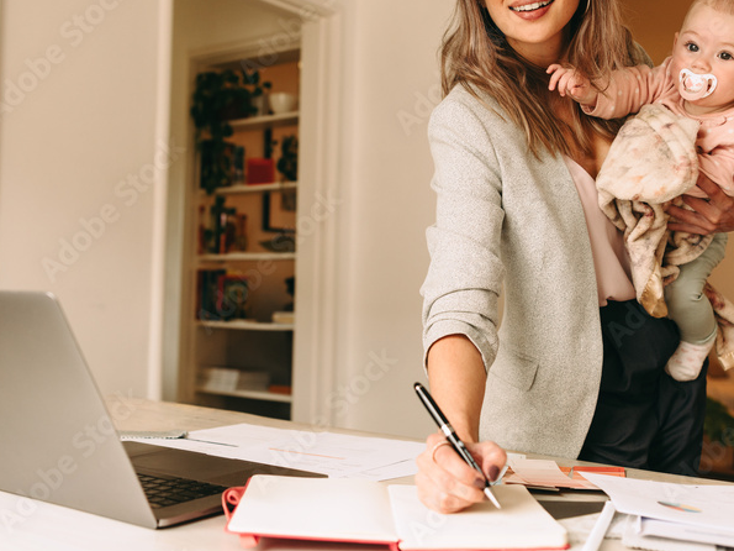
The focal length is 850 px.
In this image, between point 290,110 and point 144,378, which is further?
point 290,110

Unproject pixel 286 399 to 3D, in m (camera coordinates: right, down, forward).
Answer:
(-0.45, 0.69, 4.80)

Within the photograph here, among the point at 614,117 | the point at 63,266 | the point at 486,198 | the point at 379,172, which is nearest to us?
the point at 486,198

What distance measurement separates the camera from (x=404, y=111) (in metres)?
4.05

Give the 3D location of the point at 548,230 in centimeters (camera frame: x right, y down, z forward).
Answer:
(27, -7, 128)

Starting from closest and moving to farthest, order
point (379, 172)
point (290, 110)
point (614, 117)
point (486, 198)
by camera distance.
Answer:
point (486, 198), point (614, 117), point (379, 172), point (290, 110)

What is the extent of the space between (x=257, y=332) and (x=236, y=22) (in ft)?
6.22

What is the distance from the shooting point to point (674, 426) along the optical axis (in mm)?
1404

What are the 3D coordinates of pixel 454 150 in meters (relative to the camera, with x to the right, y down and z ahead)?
(0.13, -0.19, 1.28)

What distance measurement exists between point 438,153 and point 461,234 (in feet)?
0.58

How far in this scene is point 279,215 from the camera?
5.26 m

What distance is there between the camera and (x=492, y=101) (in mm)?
1320

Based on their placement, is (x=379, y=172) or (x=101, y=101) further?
(x=379, y=172)

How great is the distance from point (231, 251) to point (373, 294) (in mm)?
1475

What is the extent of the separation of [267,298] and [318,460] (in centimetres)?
417

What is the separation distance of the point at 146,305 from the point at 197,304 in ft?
7.18

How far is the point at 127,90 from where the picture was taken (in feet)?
10.5

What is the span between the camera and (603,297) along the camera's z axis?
1.36m

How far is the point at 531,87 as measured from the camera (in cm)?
142

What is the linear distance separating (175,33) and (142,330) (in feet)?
8.49

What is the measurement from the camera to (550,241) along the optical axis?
128 centimetres

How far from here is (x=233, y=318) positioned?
5.31 m

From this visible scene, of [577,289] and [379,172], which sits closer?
[577,289]
